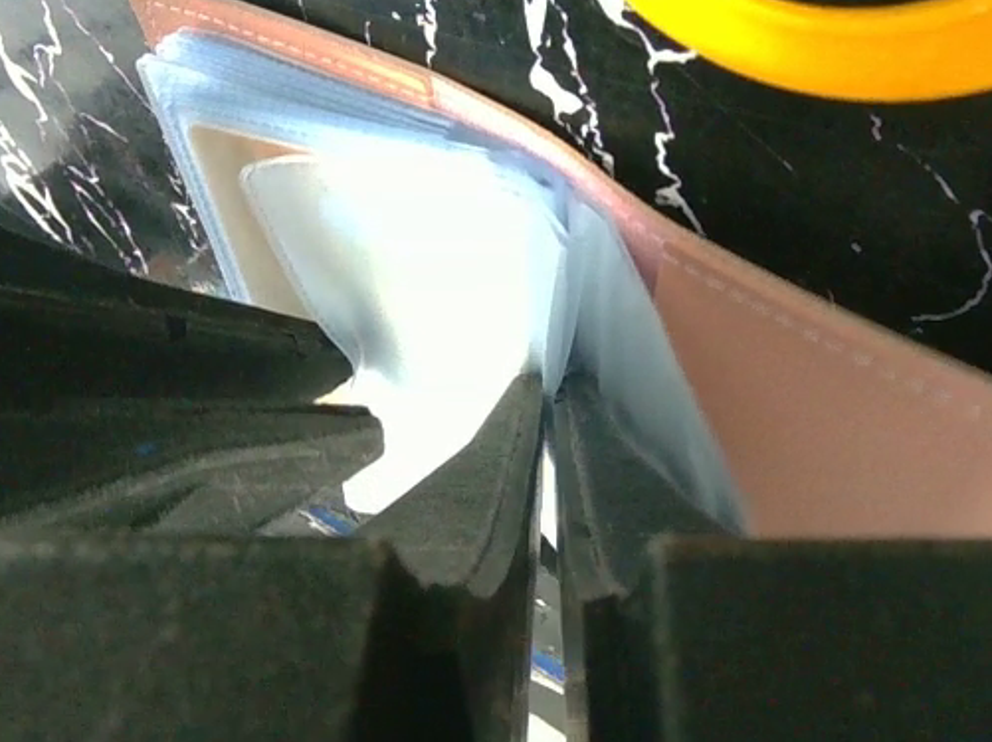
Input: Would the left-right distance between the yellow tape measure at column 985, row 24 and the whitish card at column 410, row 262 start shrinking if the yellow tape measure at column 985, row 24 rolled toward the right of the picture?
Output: no
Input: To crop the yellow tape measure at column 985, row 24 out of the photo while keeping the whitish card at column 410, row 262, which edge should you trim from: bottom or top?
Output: top
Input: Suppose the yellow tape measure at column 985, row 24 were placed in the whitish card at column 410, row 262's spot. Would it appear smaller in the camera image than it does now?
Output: yes
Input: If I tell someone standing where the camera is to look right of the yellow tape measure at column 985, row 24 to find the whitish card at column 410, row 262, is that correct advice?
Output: no
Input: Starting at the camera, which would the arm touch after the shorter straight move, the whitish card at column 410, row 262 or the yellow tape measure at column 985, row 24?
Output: the yellow tape measure
